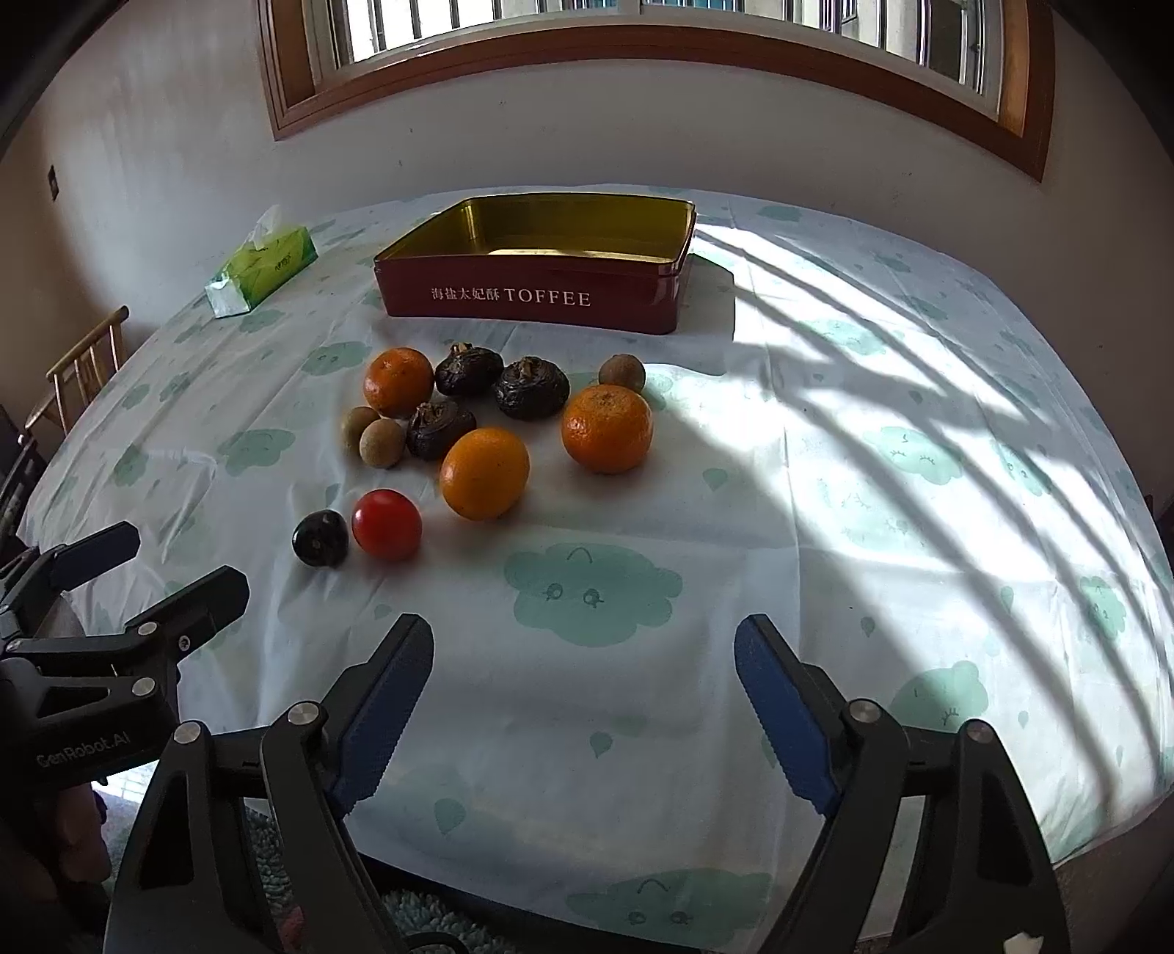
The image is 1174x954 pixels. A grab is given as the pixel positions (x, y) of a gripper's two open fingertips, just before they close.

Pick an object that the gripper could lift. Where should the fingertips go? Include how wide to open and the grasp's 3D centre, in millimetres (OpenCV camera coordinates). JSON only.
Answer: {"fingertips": [[541, 445], [672, 444]], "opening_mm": 62, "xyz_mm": [10, -25, 210]}

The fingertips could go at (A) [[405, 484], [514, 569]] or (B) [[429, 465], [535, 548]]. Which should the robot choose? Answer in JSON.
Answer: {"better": "B", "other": "slips"}

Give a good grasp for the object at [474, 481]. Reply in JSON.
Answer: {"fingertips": [[418, 473], [575, 500]]}

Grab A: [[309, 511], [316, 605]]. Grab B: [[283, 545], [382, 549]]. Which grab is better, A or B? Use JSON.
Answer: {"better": "A", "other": "blocked"}

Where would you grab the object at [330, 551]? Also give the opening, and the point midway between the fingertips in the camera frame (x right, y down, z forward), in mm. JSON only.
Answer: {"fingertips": [[329, 500], [331, 602]], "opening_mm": 59, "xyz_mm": [-117, 23, 183]}

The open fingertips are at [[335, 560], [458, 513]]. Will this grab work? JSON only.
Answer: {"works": false, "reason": "blocked"}

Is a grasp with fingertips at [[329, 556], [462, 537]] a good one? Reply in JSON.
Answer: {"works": false, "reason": "blocked"}

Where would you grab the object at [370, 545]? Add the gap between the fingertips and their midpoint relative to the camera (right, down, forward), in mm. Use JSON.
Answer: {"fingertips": [[373, 589], [411, 492]], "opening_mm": 50, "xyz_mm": [-83, 17, 183]}

